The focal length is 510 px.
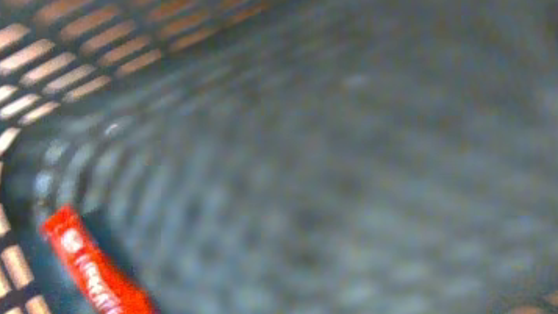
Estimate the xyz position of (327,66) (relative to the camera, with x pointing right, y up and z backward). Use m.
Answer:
(0.030, 0.057, -0.329)

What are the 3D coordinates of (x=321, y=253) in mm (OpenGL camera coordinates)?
(27, -64, -330)

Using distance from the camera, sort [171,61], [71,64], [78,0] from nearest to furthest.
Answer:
1. [78,0]
2. [71,64]
3. [171,61]

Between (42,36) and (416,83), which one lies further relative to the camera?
(416,83)

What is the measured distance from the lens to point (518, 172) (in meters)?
0.325

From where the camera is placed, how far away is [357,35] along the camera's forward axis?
32.8 centimetres

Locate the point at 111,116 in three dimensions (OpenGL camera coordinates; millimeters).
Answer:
(-110, 26, -332)

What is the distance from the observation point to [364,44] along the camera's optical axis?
32.8 centimetres

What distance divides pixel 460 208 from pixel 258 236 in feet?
0.429

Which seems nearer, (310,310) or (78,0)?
(78,0)

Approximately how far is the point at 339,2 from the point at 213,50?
3.34 inches

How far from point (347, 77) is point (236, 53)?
0.072 meters

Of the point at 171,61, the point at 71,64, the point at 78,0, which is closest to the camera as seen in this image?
the point at 78,0

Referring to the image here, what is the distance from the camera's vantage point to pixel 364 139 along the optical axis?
0.329m

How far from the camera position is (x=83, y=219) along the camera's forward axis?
0.334 meters

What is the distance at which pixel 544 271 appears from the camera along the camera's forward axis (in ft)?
1.058

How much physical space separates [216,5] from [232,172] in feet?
0.345

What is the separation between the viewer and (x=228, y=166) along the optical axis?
33.2cm

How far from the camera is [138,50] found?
0.293m

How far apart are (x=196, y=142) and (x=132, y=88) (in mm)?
53

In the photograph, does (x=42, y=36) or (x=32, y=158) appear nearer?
(x=42, y=36)

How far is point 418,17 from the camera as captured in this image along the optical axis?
0.326 m

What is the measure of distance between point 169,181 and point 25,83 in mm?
106
